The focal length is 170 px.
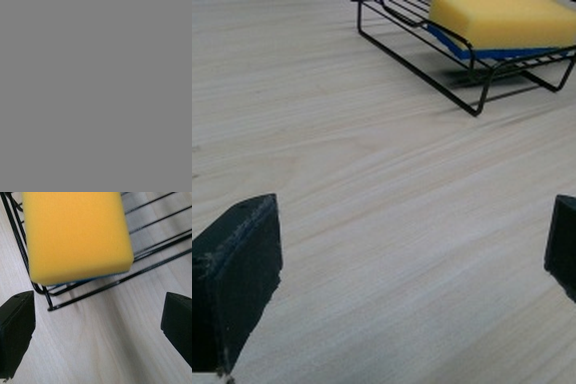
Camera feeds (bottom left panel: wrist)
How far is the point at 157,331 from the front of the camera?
0.170 meters

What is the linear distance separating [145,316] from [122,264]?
82 mm

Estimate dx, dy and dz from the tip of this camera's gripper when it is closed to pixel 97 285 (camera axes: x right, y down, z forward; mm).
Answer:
(2, -9, 66)

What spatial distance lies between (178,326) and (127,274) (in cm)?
9.7

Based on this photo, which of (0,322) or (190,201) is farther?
(190,201)

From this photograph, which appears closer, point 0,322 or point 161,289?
point 0,322

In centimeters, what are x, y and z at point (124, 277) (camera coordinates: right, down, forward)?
(2.8, -1.1, 17.8)

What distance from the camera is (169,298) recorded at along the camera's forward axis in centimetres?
9.2

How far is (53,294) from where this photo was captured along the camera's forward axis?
0.591 ft

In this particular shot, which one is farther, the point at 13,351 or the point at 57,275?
the point at 57,275

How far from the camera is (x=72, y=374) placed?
0.555ft

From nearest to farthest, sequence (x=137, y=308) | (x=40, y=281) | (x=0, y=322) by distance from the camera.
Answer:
(x=0, y=322)
(x=40, y=281)
(x=137, y=308)

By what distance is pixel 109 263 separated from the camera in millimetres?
107

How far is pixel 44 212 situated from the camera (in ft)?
0.348

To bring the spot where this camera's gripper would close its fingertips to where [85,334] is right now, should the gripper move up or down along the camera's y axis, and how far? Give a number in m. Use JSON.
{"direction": "down", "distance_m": 0.039}

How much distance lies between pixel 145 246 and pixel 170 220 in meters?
0.036

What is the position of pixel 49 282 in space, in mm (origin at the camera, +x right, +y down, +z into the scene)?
(-29, -3, 106)

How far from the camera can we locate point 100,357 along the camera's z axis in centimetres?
17.0

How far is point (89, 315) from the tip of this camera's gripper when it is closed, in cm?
6.6

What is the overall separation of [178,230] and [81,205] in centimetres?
11.7

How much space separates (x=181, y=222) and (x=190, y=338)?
0.144 meters

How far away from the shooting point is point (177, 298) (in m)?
0.086

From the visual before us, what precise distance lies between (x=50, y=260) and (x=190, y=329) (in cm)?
8.0

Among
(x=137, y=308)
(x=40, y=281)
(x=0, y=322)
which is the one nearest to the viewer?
(x=0, y=322)

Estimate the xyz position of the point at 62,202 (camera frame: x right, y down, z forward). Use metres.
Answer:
(-0.021, -0.054, 0.108)

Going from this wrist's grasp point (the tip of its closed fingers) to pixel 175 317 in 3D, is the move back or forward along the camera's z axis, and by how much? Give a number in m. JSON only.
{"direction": "back", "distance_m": 0.025}

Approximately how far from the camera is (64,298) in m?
0.179
